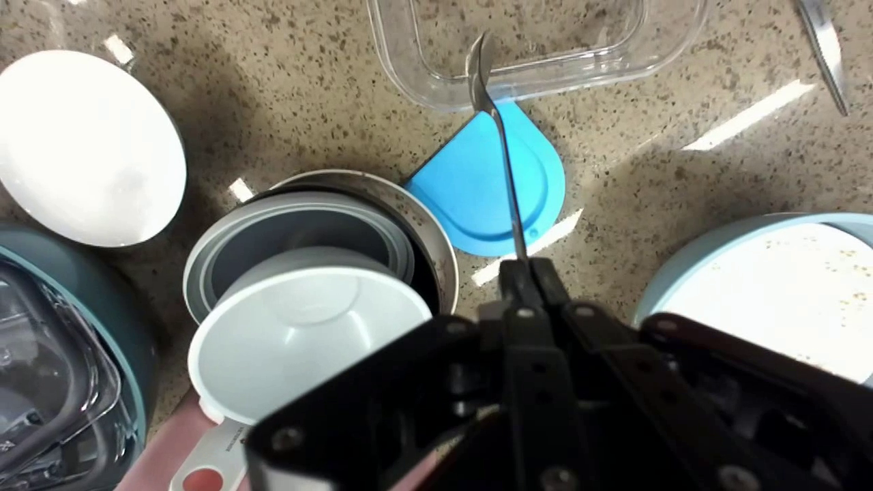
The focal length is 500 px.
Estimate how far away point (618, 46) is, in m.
0.348
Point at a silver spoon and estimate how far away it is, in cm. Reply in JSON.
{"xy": [480, 58], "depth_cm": 35.1}
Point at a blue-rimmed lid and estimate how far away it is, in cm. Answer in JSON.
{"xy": [459, 183], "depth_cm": 38.1}
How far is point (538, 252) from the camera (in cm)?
40.5
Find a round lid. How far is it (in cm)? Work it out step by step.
Position in the image: (92, 157)
Opposite edges: (93, 56), (93, 245)
Size in the image = 245 − 56 = 189 px
True size ≈ 12.6 cm
Depth = focal length × true size / size in the image = 500 × 12.6 / 189 = 33.3 cm
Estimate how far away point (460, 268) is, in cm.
40.9
